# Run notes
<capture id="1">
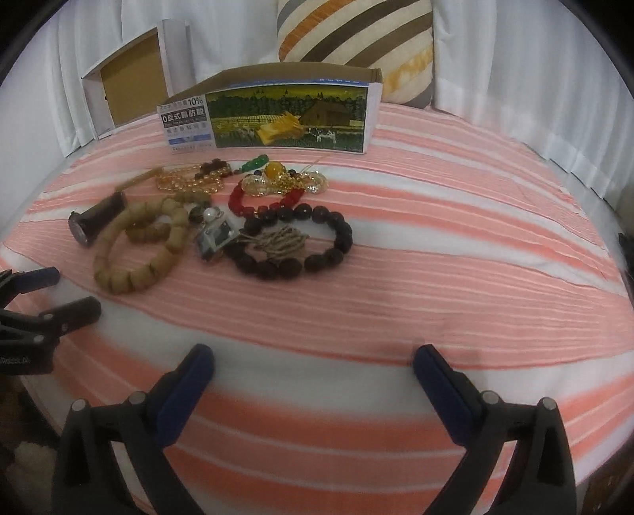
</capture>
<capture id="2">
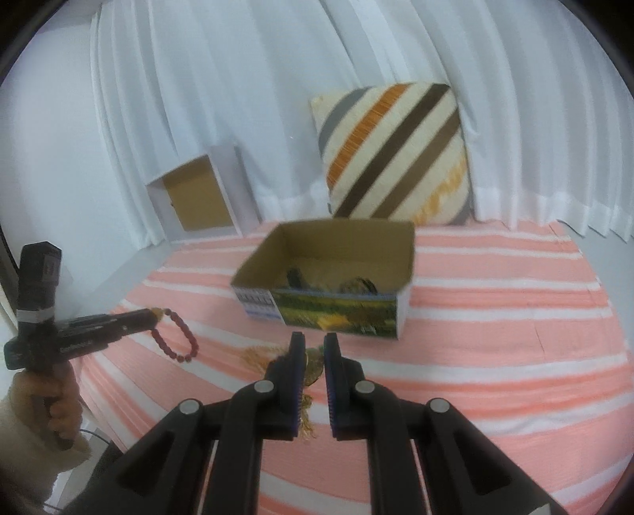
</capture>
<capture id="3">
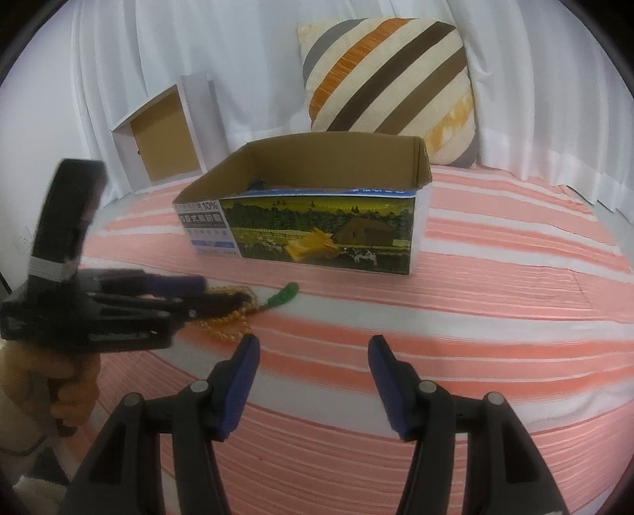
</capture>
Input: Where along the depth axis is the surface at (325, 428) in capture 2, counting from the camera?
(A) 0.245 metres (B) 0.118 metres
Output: A
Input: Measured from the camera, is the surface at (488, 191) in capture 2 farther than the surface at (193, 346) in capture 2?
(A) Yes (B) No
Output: A
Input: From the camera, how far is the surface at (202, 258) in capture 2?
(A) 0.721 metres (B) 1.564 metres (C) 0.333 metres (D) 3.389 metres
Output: A
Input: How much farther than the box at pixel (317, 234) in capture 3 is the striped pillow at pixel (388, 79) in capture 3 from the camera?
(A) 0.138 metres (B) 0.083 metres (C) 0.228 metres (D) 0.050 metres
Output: A
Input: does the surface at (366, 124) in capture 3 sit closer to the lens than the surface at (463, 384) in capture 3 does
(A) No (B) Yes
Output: A
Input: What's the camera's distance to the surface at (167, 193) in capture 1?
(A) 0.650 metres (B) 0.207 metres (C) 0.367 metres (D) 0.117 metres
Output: B
